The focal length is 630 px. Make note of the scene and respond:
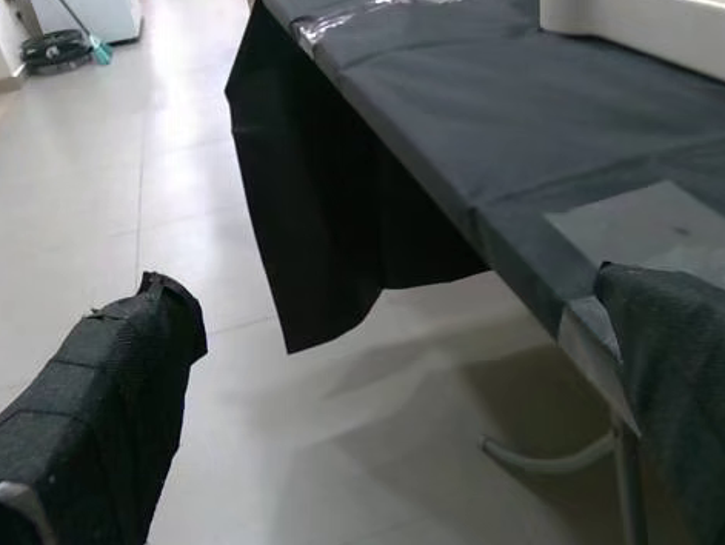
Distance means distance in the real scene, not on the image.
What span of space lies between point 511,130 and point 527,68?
0.303 ft

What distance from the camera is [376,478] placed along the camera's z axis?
0.973m

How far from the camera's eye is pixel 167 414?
0.093 meters

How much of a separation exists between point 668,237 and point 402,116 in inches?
6.41

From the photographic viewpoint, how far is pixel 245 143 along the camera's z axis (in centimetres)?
79.3

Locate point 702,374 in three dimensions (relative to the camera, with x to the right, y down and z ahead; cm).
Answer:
(4.2, 1.2, 7.8)

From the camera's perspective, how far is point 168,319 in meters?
0.092

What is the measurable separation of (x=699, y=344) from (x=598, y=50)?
35.7cm

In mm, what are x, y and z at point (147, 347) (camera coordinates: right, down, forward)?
(-29, 10, 85)

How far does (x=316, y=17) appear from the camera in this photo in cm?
54.1

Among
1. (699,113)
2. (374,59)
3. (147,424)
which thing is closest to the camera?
(147,424)

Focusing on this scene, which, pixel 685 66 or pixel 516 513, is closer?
pixel 685 66

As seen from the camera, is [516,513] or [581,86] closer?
[581,86]

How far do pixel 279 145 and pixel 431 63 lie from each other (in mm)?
417

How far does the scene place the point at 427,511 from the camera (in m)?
0.918

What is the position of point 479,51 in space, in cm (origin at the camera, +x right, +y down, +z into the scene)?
(7.8, -14.5, 40.7)

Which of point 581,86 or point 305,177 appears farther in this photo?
point 305,177

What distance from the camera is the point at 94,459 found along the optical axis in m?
0.069

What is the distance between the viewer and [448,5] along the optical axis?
0.518 metres

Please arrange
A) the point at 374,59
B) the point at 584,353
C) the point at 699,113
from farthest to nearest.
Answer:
the point at 374,59 → the point at 699,113 → the point at 584,353

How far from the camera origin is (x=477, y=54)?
1.327 feet

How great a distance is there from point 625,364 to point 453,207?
173 millimetres

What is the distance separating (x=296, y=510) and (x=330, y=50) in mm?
705
